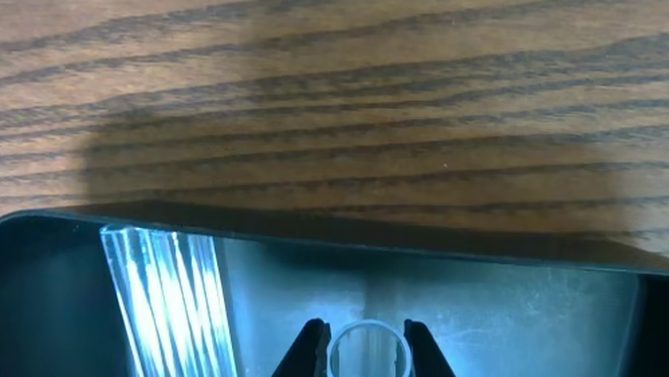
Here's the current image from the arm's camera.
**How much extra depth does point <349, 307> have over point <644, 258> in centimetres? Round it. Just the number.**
3

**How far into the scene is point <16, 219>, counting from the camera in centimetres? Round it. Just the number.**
10

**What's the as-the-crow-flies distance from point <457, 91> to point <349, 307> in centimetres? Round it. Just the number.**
7

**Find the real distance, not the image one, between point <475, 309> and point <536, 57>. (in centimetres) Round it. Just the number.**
8

